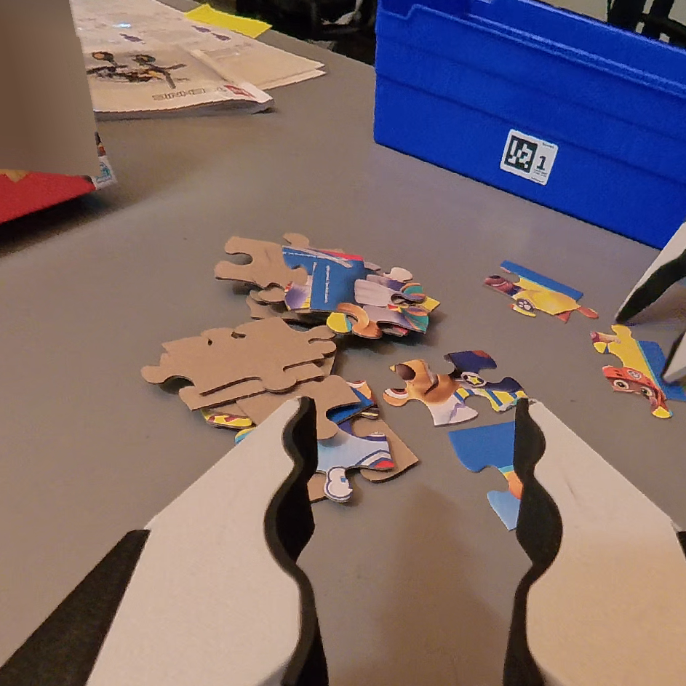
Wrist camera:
**How much further from the lens than the spot at (51, 573) is the spot at (275, 115)? Tell me briefly.**
About 375 mm.

**what depth is the spot at (388, 297) at
Tell me briefly.**
That's 317 mm.

**Looking at this photo, what's the depth of the spot at (62, 492)? Tell me briefly.**
Roughly 214 mm from the viewpoint.

